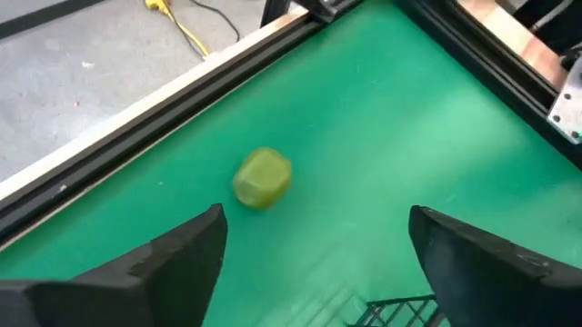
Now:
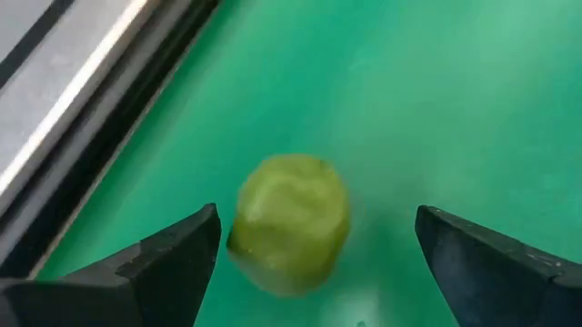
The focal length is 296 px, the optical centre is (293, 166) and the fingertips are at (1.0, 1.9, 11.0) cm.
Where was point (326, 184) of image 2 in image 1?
[280, 166]
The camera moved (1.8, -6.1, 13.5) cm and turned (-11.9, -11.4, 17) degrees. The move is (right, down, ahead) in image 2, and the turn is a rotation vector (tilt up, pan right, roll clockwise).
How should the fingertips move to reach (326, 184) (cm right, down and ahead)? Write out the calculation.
In image 1: (280, 166)
Lens distortion: small
With the camera's turn undone = (280, 166) rotated by (11.9, 11.4, -17) degrees = (330, 99)
Shift in y = 99 - 184 = -85 px
Pixels from centre = 99 - 166 = -67 px
Depth = (focal length · move down - pixels from centre · move ahead) / shift = (296 · (-6.1) - (-67) · 13.5) / (-85) = (-1805.6 - (-904.5)) / (-85) = -901.1 / (-85) = 10.6 cm
Right of the camera = (x - centre x) · depth / focal length = (326 - 293) · 10.6 / 296 = 1.2 cm
Down from the camera = (y - centre y) · depth / focal length = (184 - 166) · 10.6 / 296 = 0.6 cm
Offset = (right, down, depth) - fingertips = (1.2, 0.6, 10.6) - (1.0, 1.9, 11.0) = (0.2, -1.3, -0.4) cm
Is that point where the fingertips would close? maybe
